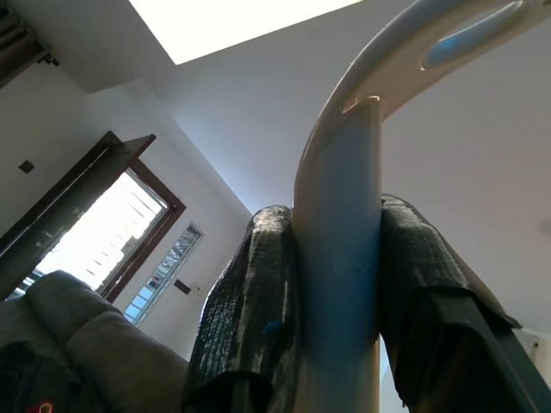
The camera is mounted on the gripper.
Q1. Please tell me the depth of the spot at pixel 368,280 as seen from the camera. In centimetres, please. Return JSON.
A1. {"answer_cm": 7.5}

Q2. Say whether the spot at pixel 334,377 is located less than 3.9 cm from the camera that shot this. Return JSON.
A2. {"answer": false}

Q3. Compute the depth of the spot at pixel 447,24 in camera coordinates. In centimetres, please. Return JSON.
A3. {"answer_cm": 6.5}

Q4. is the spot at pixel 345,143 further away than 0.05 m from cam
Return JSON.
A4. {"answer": true}

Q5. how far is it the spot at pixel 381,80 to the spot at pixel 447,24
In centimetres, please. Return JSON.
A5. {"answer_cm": 1.5}

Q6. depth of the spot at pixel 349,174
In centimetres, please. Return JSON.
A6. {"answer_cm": 7.5}

